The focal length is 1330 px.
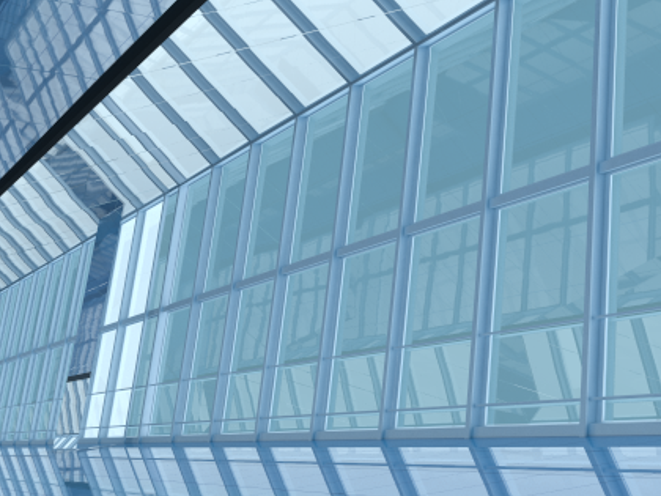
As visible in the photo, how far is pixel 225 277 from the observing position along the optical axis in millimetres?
40248

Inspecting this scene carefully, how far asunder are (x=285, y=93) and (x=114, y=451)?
7.89 metres

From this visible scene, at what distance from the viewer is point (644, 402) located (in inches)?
1680

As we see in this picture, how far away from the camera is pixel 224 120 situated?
58.6 feet

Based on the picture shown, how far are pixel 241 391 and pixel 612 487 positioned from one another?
30503 mm

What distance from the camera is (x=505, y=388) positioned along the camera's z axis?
39.3 m

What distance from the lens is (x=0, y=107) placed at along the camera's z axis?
43.5 feet

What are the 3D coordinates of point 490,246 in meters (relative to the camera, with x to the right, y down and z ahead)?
(1.63, -0.06, 14.28)

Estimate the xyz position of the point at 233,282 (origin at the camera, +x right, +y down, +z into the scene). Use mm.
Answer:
(-1538, 496, 21628)

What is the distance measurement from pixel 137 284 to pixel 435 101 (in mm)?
18646

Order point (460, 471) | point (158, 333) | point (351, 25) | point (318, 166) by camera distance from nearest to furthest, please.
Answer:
point (460, 471)
point (351, 25)
point (158, 333)
point (318, 166)

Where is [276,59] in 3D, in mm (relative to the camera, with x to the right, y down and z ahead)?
(-564, -1974, 14031)

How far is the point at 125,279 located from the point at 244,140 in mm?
5322

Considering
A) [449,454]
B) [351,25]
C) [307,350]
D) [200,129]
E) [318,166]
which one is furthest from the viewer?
[318,166]

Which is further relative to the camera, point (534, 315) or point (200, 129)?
point (534, 315)

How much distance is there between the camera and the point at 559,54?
148ft

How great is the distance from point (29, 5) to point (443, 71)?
33560 mm

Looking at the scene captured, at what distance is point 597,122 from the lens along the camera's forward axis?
1256 cm

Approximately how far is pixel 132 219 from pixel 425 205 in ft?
51.1

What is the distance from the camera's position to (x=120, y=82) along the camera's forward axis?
1236cm

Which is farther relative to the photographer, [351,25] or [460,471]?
[351,25]

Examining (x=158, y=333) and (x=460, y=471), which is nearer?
(x=460, y=471)

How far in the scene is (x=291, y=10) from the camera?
11.5 meters
